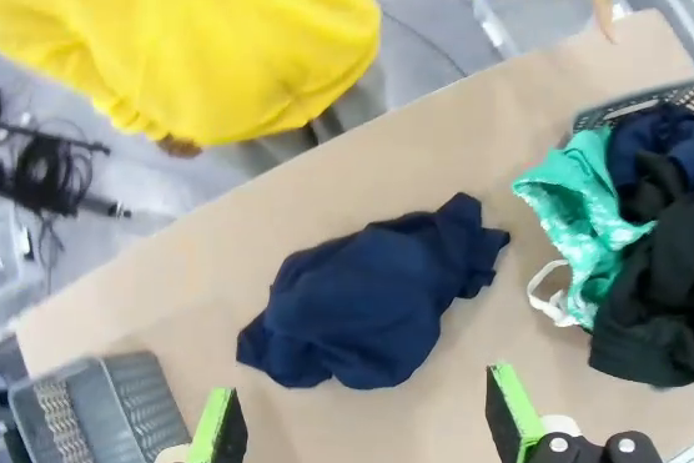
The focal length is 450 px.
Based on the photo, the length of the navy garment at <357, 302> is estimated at 298mm.
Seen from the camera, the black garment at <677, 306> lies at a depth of 352mm.
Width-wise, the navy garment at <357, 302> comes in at 171mm.
